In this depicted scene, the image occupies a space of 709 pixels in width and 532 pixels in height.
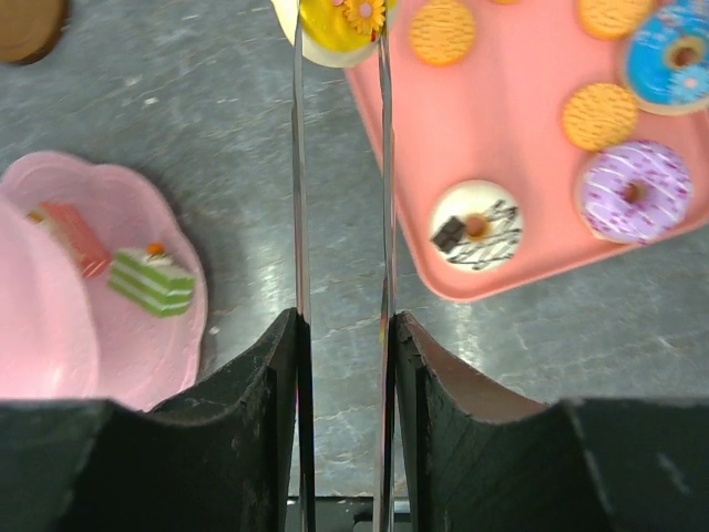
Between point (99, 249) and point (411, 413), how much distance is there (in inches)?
14.01

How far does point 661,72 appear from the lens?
0.274 m

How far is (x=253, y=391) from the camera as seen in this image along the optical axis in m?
0.080

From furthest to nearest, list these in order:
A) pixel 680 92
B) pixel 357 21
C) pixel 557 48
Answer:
1. pixel 557 48
2. pixel 680 92
3. pixel 357 21

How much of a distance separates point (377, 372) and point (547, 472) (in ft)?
1.052

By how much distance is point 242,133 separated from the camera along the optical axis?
0.358m

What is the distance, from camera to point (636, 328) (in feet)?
1.056

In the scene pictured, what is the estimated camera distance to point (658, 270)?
1.037ft

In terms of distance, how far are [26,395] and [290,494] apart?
0.217 metres

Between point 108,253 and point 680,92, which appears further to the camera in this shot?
point 108,253

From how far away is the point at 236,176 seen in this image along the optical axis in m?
0.362

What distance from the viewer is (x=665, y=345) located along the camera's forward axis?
32.0 cm

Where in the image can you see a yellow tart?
(329, 16)

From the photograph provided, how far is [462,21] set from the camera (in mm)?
311

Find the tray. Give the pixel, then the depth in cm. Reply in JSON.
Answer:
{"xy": [521, 122], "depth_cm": 32.0}

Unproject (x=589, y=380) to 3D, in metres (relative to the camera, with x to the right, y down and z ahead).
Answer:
(0.182, 0.087, 0.330)

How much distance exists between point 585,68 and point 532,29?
0.156 ft

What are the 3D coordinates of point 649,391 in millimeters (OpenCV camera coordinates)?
(224, 94, 324)

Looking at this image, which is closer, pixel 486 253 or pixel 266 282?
pixel 486 253
